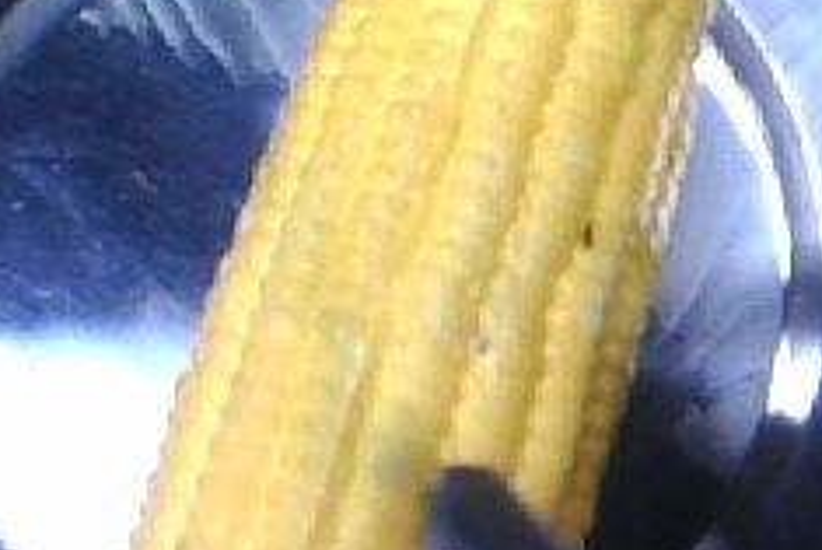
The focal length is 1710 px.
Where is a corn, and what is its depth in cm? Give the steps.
Position in the image: (431, 289)
Edges: (234, 239), (629, 373)
Size in pixels = √((629 − 234)² + (373 − 239)²) = 417 px
Actual size ≈ 4.2 cm
Distance = focal length × actual size ÷ size in pixels = 1710 × 4.2 ÷ 417 = 17.2 cm
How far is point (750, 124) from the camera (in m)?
0.234
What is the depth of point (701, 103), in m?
0.237
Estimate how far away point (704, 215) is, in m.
0.234
